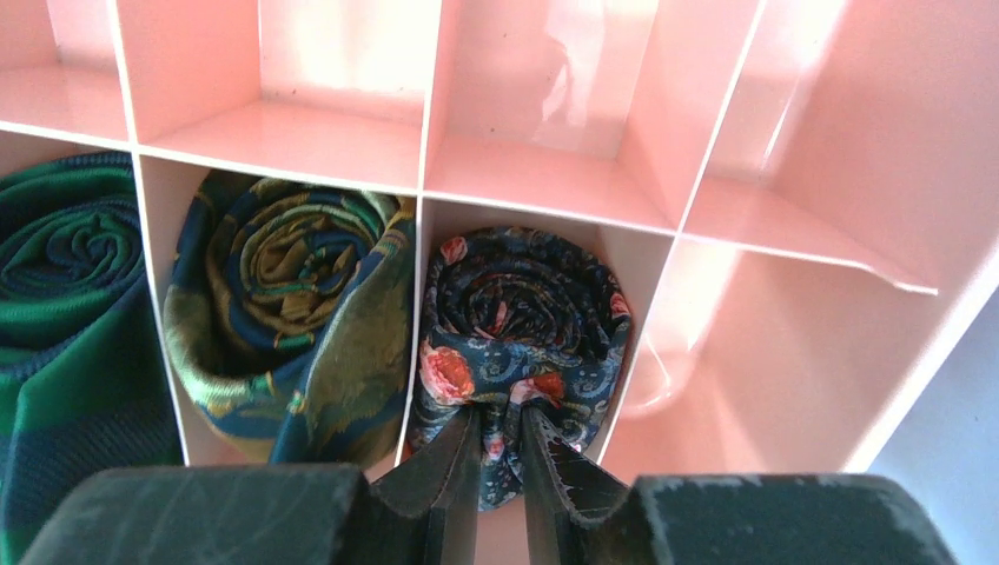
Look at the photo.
gap fingertips the fabric at <526, 318>:
1.2 inches
